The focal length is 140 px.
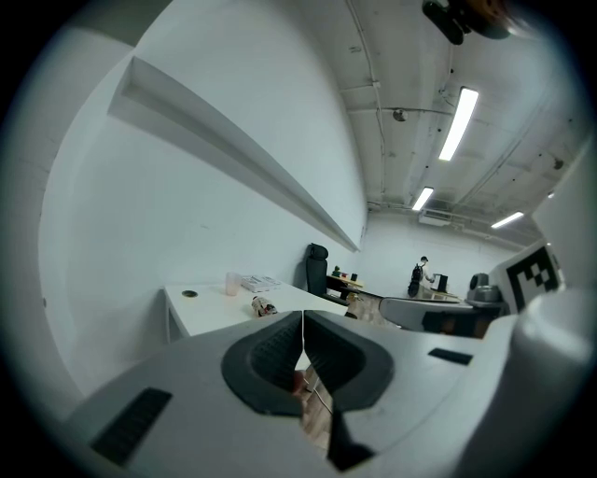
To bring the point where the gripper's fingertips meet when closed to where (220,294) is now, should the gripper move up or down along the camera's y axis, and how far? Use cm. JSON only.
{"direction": "down", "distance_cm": 20.5}

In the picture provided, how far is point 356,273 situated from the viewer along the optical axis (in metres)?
4.569

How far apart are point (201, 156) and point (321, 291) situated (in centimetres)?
155.8

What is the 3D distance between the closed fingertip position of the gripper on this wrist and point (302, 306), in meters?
0.677

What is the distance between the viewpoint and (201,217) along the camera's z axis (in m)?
0.585

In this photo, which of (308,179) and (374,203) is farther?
(374,203)

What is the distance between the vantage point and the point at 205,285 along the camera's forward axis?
0.617m

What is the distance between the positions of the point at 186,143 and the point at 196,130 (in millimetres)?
82

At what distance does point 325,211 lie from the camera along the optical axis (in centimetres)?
141.9

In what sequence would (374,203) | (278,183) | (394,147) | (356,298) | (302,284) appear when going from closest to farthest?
(278,183), (302,284), (394,147), (356,298), (374,203)

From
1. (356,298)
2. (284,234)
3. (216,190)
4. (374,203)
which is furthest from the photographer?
(374,203)

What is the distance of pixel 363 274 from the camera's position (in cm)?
446.5

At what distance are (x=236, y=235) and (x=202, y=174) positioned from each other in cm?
37.3

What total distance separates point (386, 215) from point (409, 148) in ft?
9.128

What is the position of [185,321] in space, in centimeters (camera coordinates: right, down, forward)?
(-34.5, 24.7, 31.7)

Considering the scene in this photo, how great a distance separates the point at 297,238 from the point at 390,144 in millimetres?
2618

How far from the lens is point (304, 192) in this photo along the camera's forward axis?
3.509 ft

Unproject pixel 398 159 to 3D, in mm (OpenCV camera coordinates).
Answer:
(2072, -1688, 2360)

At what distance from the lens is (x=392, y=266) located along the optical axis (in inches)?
161.26

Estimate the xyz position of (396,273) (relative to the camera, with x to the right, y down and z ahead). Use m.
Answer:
(3.155, 1.096, 3.994)

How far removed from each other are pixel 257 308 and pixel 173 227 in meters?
0.492

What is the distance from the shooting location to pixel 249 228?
2.769 ft

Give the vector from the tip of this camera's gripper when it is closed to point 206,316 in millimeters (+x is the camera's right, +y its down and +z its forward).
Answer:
(-321, 207, 277)

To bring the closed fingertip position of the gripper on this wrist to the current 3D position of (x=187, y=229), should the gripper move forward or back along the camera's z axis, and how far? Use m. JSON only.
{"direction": "forward", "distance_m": 0.422}

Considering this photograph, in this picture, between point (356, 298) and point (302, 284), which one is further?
point (356, 298)

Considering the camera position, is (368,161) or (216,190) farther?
(368,161)

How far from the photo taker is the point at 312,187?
3.591 feet
